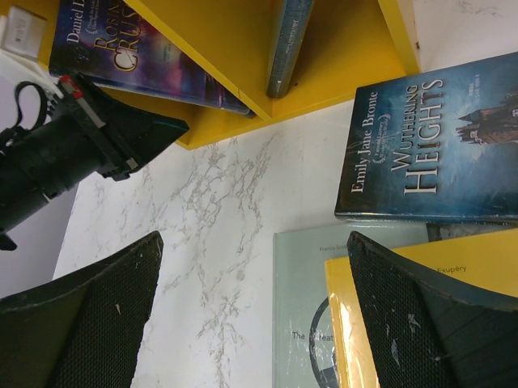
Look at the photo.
> After mirroring the image top-to-bottom, on which side of the gripper, left or right, would the dark castle-cover book at (432, 149) sit?
right
> Which of the dark castle-cover book at (432, 149) or the green book at (304, 363) survives longer if the picture is cropped upward from its bottom?
the dark castle-cover book
> Which way does the dark castle-cover book at (432, 149) travel if it's shoved inward, toward the photo's middle, left or right?
left
